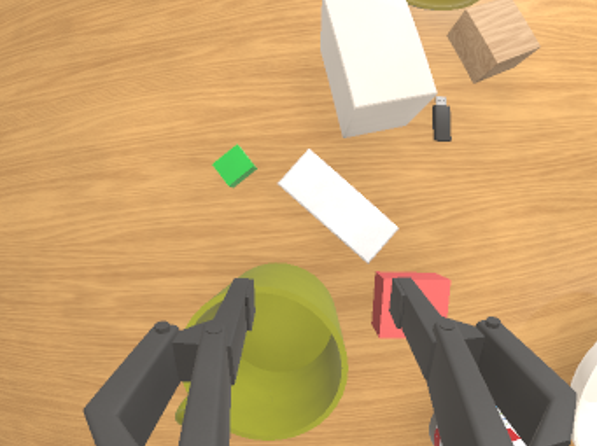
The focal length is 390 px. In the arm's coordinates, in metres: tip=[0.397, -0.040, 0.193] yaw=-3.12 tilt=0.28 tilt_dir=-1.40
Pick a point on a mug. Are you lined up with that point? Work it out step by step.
Mug: at (284, 355)
Going straight down, the gripper lands at: (318, 260)
Offset right in the picture ≈ -0.023 m
Offset up in the picture ≈ -0.069 m
Picture right, in the arm's axes = (cos(yaw), sin(yaw)) = (cos(-3.12), sin(-3.12)) = (-1.000, -0.022)
Picture up, in the arm's axes = (-sin(yaw), cos(yaw)) = (0.022, -1.000)
Move = offset right × picture right + offset up × picture up = -0.023 × (-1.000, -0.022) + (-0.069) × (0.022, -1.000) = (0.021, 0.070) m
Goal = tip + move = (0.397, -0.040) + (0.021, 0.070) = (0.418, 0.030) m
Distance to move = √(0.021² + 0.070²) = 0.073 m
Lined up (within 0.02 m)? 0.073 ≥ 0.02, so no
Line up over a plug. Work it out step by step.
Plug: at (442, 121)
Going straight down, the gripper lands at: (318, 260)
Offset right in the picture ≈ 0.087 m
Offset up in the picture ≈ 0.096 m
Picture right, in the arm's axes = (cos(yaw), sin(yaw)) = (cos(-3.12), sin(-3.12)) = (-1.000, -0.022)
Picture up, in the arm's axes = (-sin(yaw), cos(yaw)) = (0.022, -1.000)
Move = offset right × picture right + offset up × picture up = 0.087 × (-1.000, -0.022) + 0.096 × (0.022, -1.000) = (-0.085, -0.098) m
Goal = tip + move = (0.397, -0.040) + (-0.085, -0.098) = (0.312, -0.138) m
Distance to move = √((-0.085)² + (-0.098)²) = 0.130 m
Lined up before the move (within 0.02 m)? 0.130 ≥ 0.02, so no
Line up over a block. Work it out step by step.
Block: at (338, 205)
Going straight down, the gripper lands at: (318, 260)
Offset right in the picture ≈ 0.012 m
Offset up in the picture ≈ 0.037 m
Picture right, in the arm's axes = (cos(yaw), sin(yaw)) = (cos(-3.12), sin(-3.12)) = (-1.000, -0.022)
Picture up, in the arm's axes = (-sin(yaw), cos(yaw)) = (0.022, -1.000)
Move = offset right × picture right + offset up × picture up = 0.012 × (-1.000, -0.022) + 0.037 × (0.022, -1.000) = (-0.011, -0.037) m
Goal = tip + move = (0.397, -0.040) + (-0.011, -0.037) = (0.386, -0.077) m
Distance to move = √((-0.011)² + (-0.037)²) = 0.039 m
Lined up before the move (within 0.02 m)? 0.039 ≥ 0.02, so no
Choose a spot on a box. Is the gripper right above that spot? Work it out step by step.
Box: at (373, 60)
Going straight down, the gripper lands at: (318, 260)
Offset right in the picture ≈ 0.027 m
Offset up in the picture ≈ 0.109 m
Picture right, in the arm's axes = (cos(yaw), sin(yaw)) = (cos(-3.12), sin(-3.12)) = (-1.000, -0.022)
Picture up, in the arm's axes = (-sin(yaw), cos(yaw)) = (0.022, -1.000)
Move = offset right × picture right + offset up × picture up = 0.027 × (-1.000, -0.022) + 0.109 × (0.022, -1.000) = (-0.025, -0.110) m
Goal = tip + move = (0.397, -0.040) + (-0.025, -0.110) = (0.372, -0.150) m
Distance to move = √((-0.025)² + (-0.110)²) = 0.113 m
Lined up (within 0.02 m)? 0.113 ≥ 0.02, so no
